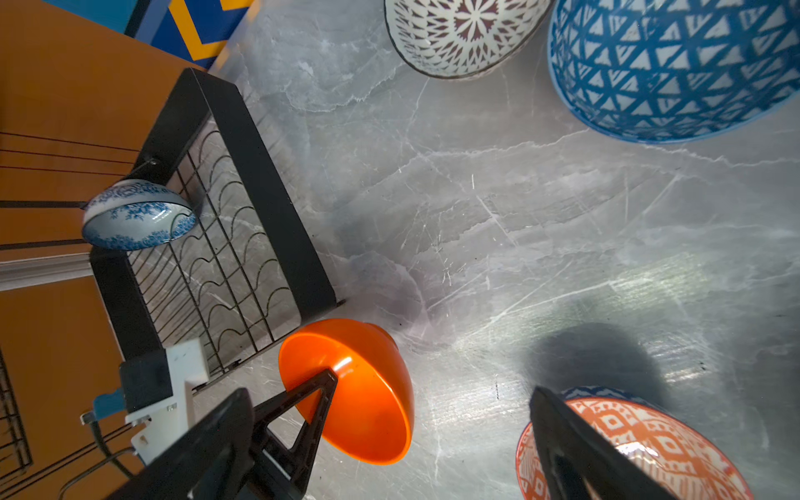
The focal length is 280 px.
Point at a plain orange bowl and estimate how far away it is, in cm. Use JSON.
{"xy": [371, 413], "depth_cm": 23.4}
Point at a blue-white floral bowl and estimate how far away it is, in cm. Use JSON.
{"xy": [137, 216], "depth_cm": 40.8}
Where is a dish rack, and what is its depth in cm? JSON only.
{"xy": [231, 285], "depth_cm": 37.6}
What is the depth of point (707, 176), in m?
0.18
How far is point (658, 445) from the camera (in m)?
0.20
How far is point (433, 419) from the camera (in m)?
0.29
